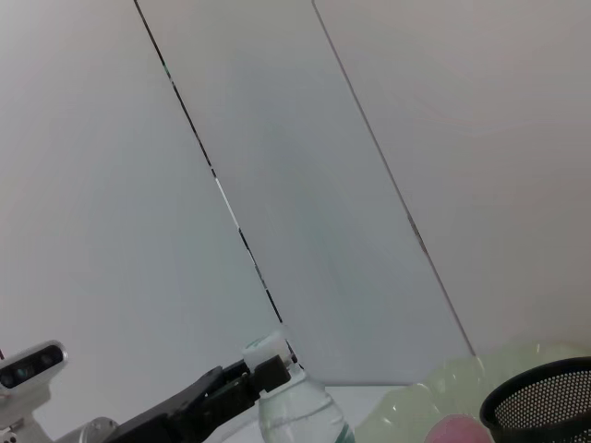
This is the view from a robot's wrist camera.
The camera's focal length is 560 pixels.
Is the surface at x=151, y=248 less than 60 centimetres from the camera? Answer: nope
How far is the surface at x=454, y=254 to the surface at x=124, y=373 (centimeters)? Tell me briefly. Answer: Just about 52.3 centimetres.
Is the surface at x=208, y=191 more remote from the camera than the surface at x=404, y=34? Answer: yep
